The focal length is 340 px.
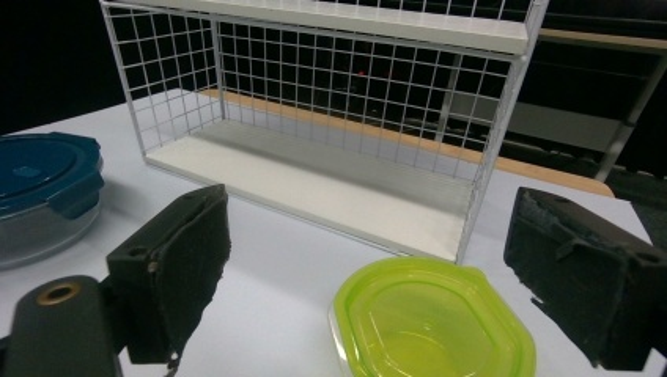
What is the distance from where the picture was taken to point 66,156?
0.309m

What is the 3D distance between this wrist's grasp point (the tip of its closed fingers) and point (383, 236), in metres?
0.222

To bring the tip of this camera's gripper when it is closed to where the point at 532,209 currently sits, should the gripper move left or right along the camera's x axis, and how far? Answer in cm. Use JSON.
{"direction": "right", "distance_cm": 4.0}

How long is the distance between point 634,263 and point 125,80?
1.568 feet

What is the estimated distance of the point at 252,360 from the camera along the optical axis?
0.231 meters

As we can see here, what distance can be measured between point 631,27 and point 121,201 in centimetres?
188.2

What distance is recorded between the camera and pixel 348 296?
0.666ft

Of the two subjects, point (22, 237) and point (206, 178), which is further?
point (206, 178)

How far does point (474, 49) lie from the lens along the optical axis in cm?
22.7

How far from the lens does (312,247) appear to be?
329 mm

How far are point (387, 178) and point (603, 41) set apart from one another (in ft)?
4.615

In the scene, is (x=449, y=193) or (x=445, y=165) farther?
(x=445, y=165)

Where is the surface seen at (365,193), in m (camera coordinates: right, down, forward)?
(0.038, 0.005, 0.389)

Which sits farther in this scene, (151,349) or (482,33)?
(482,33)

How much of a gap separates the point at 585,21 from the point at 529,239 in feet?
6.013

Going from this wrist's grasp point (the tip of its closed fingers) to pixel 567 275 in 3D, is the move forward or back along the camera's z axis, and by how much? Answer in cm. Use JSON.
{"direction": "back", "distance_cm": 4.0}

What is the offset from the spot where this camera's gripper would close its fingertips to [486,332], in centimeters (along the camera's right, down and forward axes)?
(7.7, 7.1, 7.7)

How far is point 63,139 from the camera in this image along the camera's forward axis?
0.340 metres

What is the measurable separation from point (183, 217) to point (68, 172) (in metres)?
0.289

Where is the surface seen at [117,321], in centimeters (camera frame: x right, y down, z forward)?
(-4.0, 2.5, 6.3)

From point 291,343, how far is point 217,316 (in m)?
0.061

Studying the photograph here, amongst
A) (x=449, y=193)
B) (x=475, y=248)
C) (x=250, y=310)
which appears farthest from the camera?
(x=449, y=193)

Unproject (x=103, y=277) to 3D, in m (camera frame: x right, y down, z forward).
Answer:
(-0.191, 0.073, 0.282)

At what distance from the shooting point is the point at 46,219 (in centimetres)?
26.8

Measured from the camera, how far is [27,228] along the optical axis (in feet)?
0.861

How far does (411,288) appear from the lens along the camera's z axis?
216 millimetres

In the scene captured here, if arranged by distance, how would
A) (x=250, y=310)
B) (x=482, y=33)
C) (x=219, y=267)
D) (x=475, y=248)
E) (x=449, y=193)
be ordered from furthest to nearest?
(x=449, y=193)
(x=475, y=248)
(x=250, y=310)
(x=482, y=33)
(x=219, y=267)
